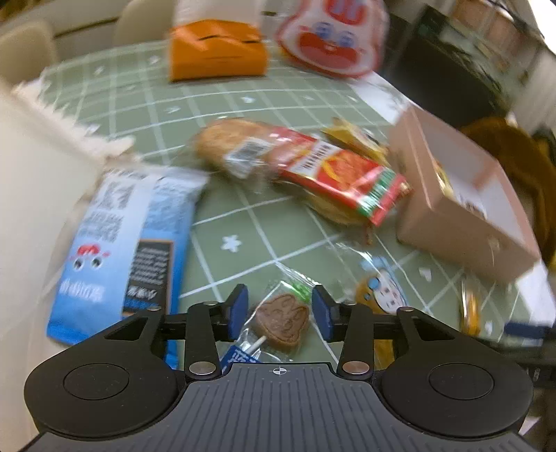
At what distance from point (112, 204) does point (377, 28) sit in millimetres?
524

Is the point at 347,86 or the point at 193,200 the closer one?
the point at 193,200

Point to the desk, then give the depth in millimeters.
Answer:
(243, 216), 206 millimeters

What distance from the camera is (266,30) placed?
16.57 inches

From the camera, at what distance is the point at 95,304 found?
12.5 cm

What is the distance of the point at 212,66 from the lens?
0.313 metres

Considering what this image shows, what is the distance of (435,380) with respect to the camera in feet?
0.160

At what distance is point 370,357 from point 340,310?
41mm

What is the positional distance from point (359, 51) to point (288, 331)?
49.3cm

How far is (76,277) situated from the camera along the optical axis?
0.129 meters

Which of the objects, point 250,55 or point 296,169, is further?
point 250,55

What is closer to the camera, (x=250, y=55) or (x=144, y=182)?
(x=144, y=182)

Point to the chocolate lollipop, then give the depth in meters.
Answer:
(282, 319), 0.146 meters

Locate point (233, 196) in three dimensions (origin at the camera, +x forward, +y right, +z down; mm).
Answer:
(215, -38, -28)

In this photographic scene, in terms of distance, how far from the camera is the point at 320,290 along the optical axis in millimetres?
134

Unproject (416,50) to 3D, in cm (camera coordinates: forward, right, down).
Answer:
(156.2, 115.1, -150.5)

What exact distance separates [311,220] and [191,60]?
0.921 feet

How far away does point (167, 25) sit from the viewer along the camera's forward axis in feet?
1.977

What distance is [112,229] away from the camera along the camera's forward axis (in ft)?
0.496
